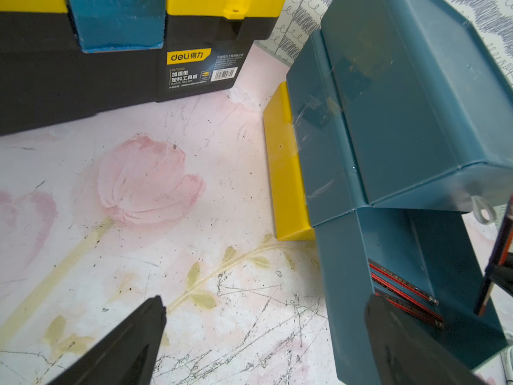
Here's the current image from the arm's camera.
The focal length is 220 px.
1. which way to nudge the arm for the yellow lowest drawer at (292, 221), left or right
Right.
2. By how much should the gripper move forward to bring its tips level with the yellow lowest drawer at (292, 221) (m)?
About 0.150 meters.
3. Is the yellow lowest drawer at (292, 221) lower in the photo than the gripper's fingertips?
No.
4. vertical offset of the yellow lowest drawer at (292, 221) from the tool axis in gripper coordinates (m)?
Down: 0.061 meters.
